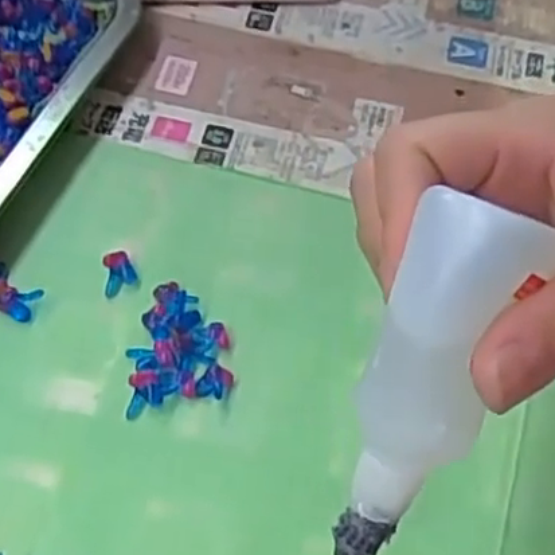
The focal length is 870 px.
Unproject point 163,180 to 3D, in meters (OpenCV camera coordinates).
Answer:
(-0.051, -0.043, 0.387)

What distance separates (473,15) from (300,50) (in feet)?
0.32

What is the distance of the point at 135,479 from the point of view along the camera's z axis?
30.5cm

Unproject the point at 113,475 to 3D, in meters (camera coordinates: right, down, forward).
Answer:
(-0.058, 0.070, 0.305)

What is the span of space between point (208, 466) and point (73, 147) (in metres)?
0.17

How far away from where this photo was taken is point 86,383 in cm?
32.6

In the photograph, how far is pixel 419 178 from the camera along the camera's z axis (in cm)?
20.1

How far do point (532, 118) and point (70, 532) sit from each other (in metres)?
0.20

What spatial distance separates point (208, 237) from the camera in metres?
0.37

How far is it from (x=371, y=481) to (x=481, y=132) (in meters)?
0.09

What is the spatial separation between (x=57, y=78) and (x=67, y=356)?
13.9 cm

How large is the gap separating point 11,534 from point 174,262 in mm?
125

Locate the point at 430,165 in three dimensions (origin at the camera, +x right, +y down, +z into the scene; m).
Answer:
(0.035, -0.026, 0.202)

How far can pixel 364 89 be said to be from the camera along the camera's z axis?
16.77 inches

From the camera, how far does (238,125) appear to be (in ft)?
1.33

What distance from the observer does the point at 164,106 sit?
41.1cm

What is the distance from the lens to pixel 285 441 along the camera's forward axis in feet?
1.04

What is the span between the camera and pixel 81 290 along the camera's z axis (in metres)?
0.35
